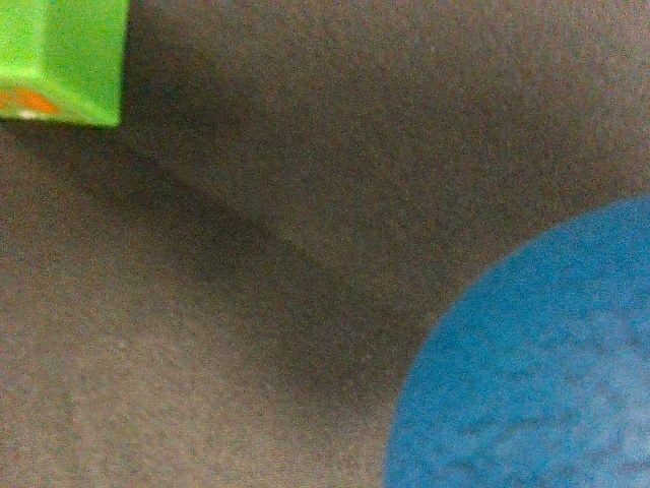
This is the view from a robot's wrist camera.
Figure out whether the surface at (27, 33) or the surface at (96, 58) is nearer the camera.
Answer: That would be the surface at (27, 33).
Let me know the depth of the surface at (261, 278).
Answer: Its depth is about 5.3 inches.
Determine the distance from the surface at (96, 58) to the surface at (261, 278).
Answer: Straight line: 2.2 inches.
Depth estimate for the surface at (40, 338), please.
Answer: The surface at (40, 338) sits about 5.4 inches away.
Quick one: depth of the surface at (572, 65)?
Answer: Roughly 5.2 inches.
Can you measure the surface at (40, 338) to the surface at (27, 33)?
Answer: I get 2.6 inches.
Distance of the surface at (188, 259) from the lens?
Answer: Looks like 5.3 inches.
